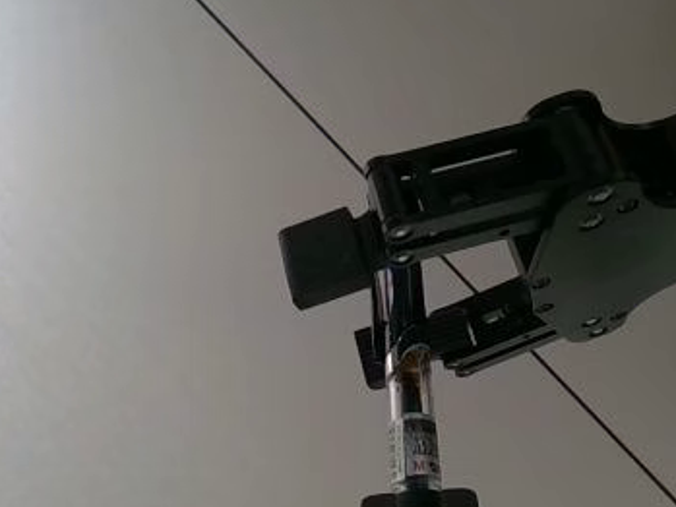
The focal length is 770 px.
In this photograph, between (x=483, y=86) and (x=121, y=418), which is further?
(x=483, y=86)

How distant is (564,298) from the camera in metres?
0.198

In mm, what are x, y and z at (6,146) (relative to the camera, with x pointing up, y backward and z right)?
(85, -622, -262)

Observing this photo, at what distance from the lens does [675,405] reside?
63.7 cm

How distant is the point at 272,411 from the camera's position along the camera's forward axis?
0.580 meters

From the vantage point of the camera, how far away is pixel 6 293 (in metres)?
0.581

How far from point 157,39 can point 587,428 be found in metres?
0.497

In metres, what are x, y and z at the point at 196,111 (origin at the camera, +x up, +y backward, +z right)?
(0.122, -0.665, -0.120)

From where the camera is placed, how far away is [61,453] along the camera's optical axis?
54.3 centimetres

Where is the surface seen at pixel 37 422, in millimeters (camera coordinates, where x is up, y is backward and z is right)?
(-120, -549, -211)

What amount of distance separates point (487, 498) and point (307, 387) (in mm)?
163

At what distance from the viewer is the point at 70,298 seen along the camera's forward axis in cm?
58.8

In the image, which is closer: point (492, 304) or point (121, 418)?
point (492, 304)

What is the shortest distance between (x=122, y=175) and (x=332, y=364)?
0.752 feet

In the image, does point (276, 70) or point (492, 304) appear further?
point (276, 70)

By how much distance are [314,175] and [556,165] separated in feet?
1.675

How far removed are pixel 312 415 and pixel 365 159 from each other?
0.230 meters

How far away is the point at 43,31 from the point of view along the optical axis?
2.182ft

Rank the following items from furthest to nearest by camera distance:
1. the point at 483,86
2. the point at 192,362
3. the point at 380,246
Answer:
1. the point at 483,86
2. the point at 192,362
3. the point at 380,246

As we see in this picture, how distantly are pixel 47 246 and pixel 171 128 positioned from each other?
0.141 m

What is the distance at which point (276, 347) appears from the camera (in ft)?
1.968

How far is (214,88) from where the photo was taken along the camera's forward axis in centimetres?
67.6

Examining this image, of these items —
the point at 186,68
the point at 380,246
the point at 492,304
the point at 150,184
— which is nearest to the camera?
the point at 380,246
